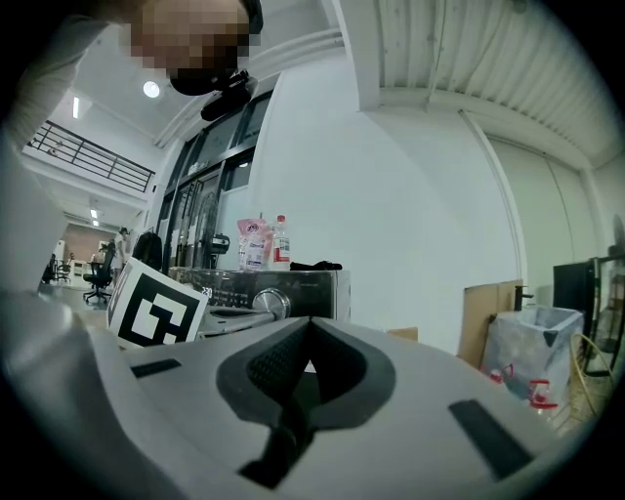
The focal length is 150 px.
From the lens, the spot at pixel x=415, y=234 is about 837 mm away.
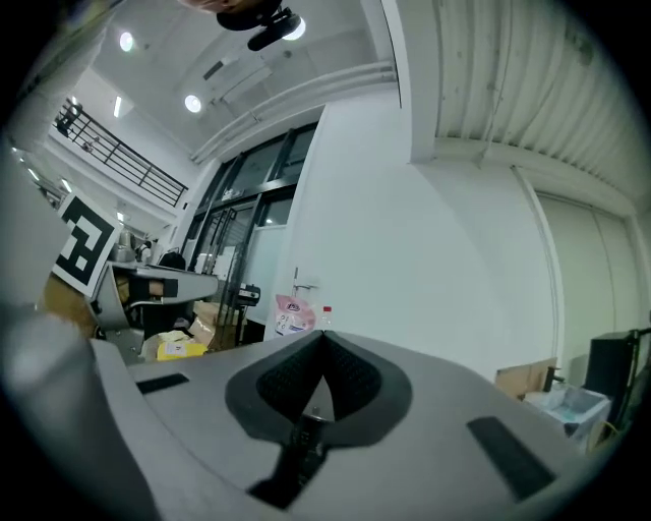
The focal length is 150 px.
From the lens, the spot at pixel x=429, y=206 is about 982 mm away.
